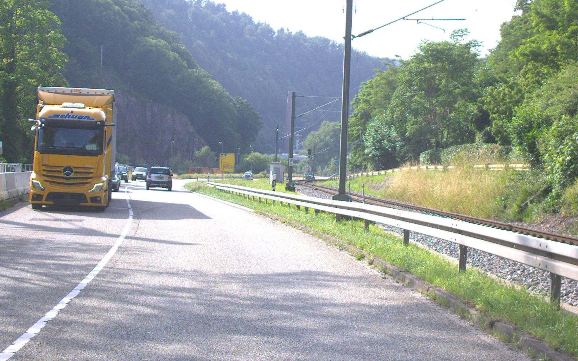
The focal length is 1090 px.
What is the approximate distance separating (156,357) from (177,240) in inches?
528

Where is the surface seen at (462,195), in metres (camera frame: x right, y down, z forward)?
(7.40, 0.63, 46.26)

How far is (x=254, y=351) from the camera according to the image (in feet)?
29.9

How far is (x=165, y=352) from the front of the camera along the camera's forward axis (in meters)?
9.05

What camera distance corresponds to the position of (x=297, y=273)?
1604 cm

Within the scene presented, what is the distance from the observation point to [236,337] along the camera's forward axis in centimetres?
988

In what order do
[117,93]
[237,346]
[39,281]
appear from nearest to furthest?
[237,346] < [39,281] < [117,93]

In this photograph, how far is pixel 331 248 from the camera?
20699mm

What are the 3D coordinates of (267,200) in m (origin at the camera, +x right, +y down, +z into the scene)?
(-0.86, 0.78, 42.38)

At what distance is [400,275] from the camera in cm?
1548

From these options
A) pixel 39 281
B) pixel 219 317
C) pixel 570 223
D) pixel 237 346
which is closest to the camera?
pixel 237 346

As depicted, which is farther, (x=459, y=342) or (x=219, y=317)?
(x=219, y=317)

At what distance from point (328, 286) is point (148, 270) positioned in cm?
310

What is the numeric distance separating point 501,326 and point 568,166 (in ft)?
75.6

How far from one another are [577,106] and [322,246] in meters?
24.1

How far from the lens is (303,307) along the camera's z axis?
39.4 feet

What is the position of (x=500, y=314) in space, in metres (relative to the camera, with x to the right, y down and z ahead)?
(2.01, 1.26, 10.34)

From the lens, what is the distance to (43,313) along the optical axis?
11.3 m

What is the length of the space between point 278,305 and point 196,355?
3.41 m

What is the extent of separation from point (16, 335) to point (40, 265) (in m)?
6.86

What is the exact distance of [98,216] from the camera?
101ft

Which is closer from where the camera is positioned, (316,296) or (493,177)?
(316,296)
